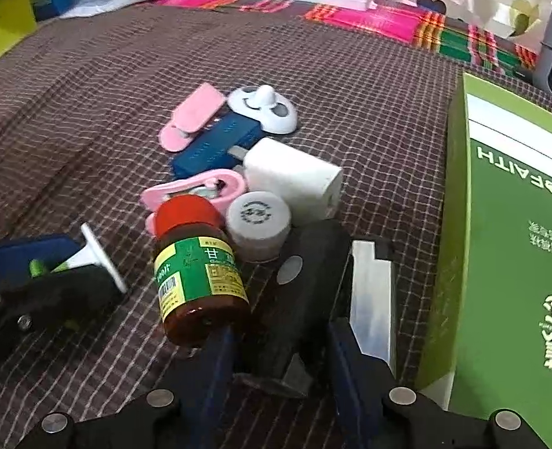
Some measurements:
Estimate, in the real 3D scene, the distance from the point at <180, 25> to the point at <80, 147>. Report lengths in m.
About 0.216 m.
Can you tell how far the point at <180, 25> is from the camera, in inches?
Looks like 13.2 in.
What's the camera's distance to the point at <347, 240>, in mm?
I'd say 137 mm.
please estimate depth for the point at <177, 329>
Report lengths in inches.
I'd estimate 4.4 in.
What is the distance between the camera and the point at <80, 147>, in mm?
201 mm, roughly.
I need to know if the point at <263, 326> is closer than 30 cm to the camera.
Yes.
